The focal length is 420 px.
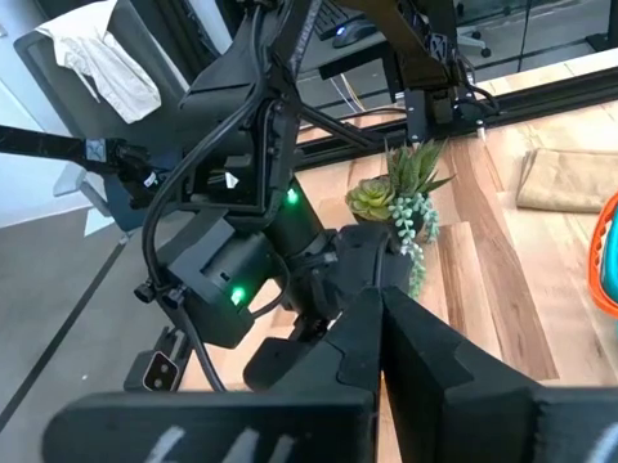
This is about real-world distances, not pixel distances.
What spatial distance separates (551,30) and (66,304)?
11.935ft

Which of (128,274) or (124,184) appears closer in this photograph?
(124,184)

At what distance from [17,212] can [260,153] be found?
3.944 m

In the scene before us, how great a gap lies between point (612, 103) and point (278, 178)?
62.9 cm

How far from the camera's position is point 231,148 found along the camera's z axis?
0.844ft

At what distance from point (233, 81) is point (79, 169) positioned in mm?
1693

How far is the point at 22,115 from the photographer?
286.1cm

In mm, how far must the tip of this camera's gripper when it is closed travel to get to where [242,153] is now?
175

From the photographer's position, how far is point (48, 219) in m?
3.433

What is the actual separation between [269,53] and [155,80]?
1832 millimetres

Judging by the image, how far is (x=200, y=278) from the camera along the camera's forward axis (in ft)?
0.825

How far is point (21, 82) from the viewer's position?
2.772m

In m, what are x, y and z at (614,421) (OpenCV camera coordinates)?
(0.026, 0.016, 0.033)

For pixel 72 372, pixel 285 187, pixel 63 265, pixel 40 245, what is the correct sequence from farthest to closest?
pixel 40 245
pixel 63 265
pixel 72 372
pixel 285 187

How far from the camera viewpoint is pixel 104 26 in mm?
1745

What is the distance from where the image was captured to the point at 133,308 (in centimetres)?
218.5

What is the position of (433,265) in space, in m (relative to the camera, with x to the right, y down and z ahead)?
(0.153, 0.042, 0.502)

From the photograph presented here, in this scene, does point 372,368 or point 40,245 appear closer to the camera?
point 372,368

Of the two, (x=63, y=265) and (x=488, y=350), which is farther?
(x=63, y=265)

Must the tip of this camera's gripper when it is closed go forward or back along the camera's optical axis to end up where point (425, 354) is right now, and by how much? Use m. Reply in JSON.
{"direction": "back", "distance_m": 0.040}

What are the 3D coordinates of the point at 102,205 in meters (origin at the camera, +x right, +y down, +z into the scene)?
(-0.876, -0.113, 1.859)

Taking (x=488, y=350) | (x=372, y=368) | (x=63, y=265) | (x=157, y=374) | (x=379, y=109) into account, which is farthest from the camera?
(x=63, y=265)

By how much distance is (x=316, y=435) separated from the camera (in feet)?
0.117

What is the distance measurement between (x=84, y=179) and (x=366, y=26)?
126.4cm

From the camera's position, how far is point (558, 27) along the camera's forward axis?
2859 millimetres

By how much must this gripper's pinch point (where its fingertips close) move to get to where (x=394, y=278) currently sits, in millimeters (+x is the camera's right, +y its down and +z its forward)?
(45, 17, 206)

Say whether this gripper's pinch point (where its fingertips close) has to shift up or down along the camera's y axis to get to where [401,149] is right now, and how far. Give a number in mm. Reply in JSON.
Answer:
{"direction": "up", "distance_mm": 120}
